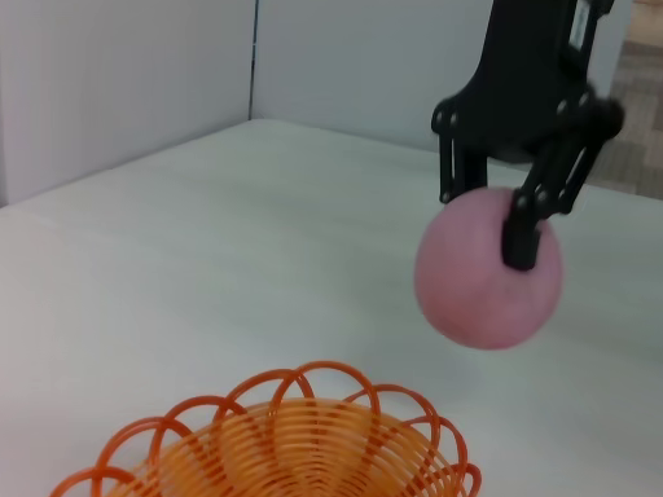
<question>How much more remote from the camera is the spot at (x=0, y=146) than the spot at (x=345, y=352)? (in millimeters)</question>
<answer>106</answer>
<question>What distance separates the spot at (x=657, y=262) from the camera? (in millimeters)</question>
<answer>658</answer>
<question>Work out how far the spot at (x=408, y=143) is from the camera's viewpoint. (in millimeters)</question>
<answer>891</answer>
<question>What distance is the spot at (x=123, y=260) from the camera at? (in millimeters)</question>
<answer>549</answer>
